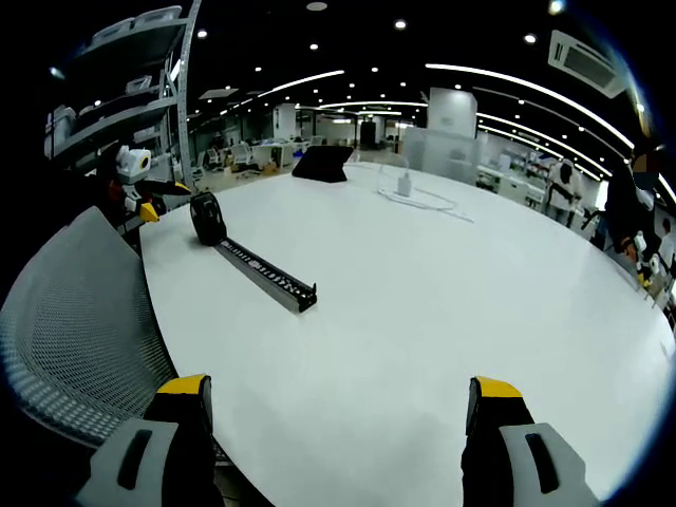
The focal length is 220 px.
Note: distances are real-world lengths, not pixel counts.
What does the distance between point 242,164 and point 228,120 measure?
6.887 feet

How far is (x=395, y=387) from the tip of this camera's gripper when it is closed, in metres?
0.057

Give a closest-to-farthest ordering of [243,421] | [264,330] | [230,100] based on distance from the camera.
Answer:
[243,421]
[264,330]
[230,100]

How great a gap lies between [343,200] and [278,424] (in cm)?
48.2

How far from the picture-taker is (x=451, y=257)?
0.316 metres

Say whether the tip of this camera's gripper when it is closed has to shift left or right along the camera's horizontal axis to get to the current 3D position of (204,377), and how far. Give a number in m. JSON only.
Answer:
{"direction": "left", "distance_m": 0.077}

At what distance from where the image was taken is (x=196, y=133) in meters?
3.904

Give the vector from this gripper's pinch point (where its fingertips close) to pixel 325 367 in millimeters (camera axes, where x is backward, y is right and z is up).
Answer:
(-44, -15, -18)

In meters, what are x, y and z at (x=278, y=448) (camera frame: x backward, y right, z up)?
(-0.109, -0.041, -0.120)

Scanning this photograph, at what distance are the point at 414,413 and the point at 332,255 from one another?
22.6cm

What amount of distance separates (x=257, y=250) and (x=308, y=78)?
5349 millimetres

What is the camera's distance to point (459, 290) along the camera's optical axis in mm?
249

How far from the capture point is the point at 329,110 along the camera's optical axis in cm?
482.2

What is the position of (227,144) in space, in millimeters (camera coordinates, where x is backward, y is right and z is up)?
(-4317, -2716, 3012)

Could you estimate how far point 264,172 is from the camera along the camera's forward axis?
3709mm

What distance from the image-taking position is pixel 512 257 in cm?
32.7

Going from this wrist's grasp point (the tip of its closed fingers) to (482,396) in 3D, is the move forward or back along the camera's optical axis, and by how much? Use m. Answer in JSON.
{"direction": "back", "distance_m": 0.049}

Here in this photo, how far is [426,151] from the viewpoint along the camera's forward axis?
106.7 cm

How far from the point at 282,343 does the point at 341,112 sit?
20.504 ft

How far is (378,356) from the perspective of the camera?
0.178 m

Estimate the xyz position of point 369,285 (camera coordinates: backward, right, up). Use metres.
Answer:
(-0.255, 0.034, -0.020)

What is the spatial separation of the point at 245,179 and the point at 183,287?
370.1 cm

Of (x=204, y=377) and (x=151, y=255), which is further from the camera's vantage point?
(x=151, y=255)

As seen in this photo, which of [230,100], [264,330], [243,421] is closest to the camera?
[243,421]

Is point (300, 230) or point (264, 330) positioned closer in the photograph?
point (264, 330)

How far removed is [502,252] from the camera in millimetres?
338

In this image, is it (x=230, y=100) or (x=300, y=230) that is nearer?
(x=300, y=230)
